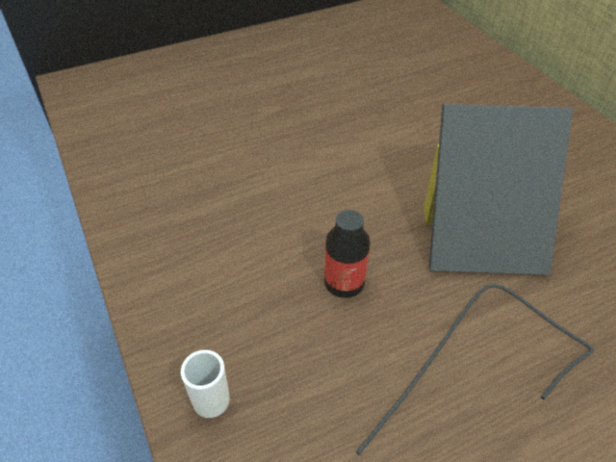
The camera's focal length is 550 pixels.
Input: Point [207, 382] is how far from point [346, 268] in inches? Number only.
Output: 8
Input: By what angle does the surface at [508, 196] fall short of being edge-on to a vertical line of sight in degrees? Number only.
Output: 34
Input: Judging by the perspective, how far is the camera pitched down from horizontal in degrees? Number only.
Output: 48
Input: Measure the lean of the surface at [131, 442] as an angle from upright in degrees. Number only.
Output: 90
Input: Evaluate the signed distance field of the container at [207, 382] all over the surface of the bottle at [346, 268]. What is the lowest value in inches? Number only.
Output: 6
